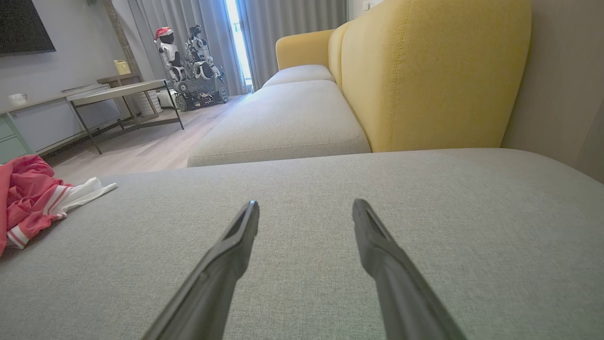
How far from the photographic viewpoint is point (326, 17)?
3.197 meters

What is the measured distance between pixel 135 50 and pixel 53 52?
1.087 metres

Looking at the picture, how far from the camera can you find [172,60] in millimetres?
3223

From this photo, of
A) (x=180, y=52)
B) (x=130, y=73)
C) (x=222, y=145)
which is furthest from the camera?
(x=180, y=52)

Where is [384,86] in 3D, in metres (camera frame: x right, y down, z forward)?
(0.198, -0.246, 0.553)

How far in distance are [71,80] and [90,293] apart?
3.283 metres

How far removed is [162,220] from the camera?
335 mm

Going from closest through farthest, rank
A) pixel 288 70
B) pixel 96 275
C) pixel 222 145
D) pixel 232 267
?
pixel 232 267 → pixel 96 275 → pixel 222 145 → pixel 288 70

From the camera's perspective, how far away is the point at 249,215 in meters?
0.095

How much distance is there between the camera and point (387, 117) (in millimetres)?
581

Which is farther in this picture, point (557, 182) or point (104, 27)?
point (104, 27)

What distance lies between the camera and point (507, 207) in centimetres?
27.8

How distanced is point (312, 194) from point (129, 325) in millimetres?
252

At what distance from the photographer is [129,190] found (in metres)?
0.446

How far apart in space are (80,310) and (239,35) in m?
3.996

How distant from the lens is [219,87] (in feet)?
10.893

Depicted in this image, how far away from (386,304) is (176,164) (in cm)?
173.5

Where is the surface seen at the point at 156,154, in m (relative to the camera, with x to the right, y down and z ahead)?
(-1.120, -0.267, 1.774)

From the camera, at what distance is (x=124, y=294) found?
0.238m

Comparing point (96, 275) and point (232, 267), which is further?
point (96, 275)

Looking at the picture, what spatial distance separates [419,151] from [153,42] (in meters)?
4.350

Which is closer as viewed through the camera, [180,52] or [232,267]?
[232,267]

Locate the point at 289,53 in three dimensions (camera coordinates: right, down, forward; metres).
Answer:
(-0.153, -1.584, 2.700)
